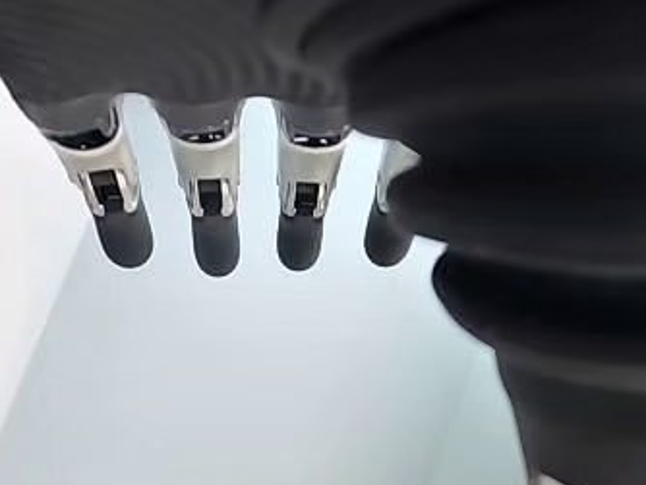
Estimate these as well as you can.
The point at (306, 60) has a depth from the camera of 8.0 cm.
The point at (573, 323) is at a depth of 7.5 cm.
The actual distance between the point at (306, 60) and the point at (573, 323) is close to 4.8 cm.
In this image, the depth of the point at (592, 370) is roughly 7.6 cm.
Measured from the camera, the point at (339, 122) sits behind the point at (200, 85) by 3.9 cm.
